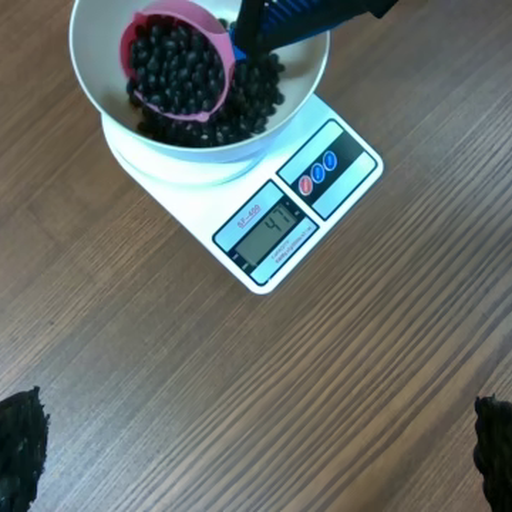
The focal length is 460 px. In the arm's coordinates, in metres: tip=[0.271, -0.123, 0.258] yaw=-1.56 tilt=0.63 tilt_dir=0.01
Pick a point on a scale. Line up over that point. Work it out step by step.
Scale: at (260, 205)
Going straight down, the gripper lands at: (265, 360)
Gap right in the picture ≈ -0.006 m
Gap up in the picture ≈ 0.119 m
Picture right, in the arm's axes = (cos(yaw), sin(yaw)) = (cos(-1.56), sin(-1.56)) = (0.011, -1.000)
Picture up, in the arm's axes = (-sin(yaw), cos(yaw)) = (1.000, 0.011)
Move = gap right · picture right + gap up · picture up = -0.006 · (0.011, -1.000) + 0.119 · (1.000, 0.011) = (0.119, 0.007) m
Goal = tip + move = (0.271, -0.123) + (0.119, 0.007) = (0.390, -0.116) m
Length of the move = √(0.119² + 0.007²) = 0.119 m
Lined up before moving (within 0.02 m)? 0.119 ≥ 0.02, so no
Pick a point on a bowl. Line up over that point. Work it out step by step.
Bowl: at (103, 68)
Going straight down, the gripper lands at: (265, 360)
Gap right in the picture ≈ -0.119 m
Gap up in the picture ≈ 0.202 m
Picture right, in the arm's axes = (cos(yaw), sin(yaw)) = (cos(-1.56), sin(-1.56)) = (0.011, -1.000)
Picture up, in the arm's axes = (-sin(yaw), cos(yaw)) = (1.000, 0.011)
Move = gap right · picture right + gap up · picture up = -0.119 · (0.011, -1.000) + 0.202 · (1.000, 0.011) = (0.201, 0.121) m
Goal = tip + move = (0.271, -0.123) + (0.201, 0.121) = (0.472, -0.002) m
Length of the move = √(0.201² + 0.121²) = 0.235 m
Lined up before moving (within 0.02 m)? 0.235 ≥ 0.02, so no
